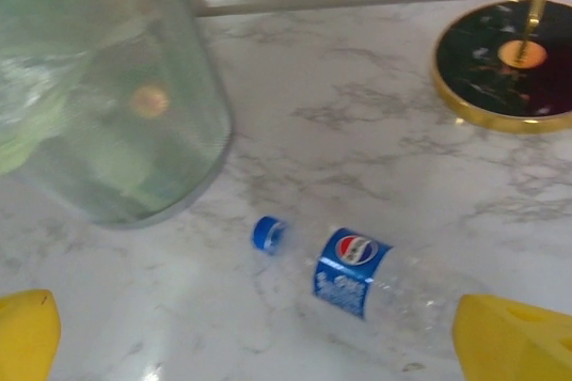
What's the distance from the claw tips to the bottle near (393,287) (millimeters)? It's 216 mm.
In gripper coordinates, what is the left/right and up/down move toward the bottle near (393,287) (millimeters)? Move 91 mm right and 127 mm down.
